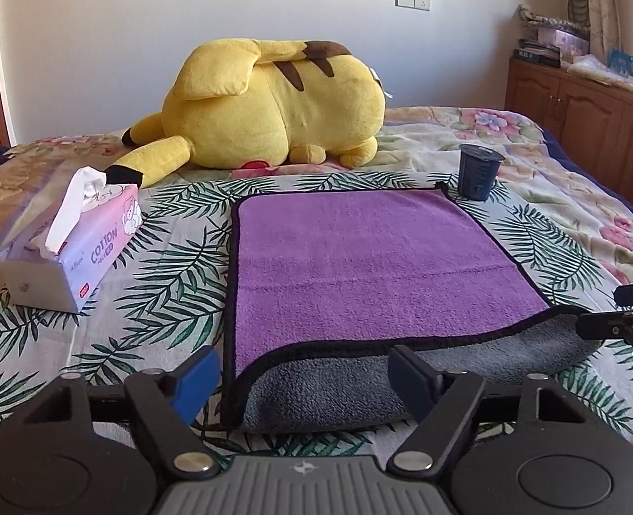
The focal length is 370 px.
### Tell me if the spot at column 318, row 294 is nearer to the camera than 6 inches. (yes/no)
no

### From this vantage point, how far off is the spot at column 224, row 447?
The camera is 18.4 centimeters from the spot at column 224, row 447.

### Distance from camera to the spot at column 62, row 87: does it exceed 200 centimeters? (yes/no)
no

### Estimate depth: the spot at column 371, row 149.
I'd estimate 63.4 centimeters.

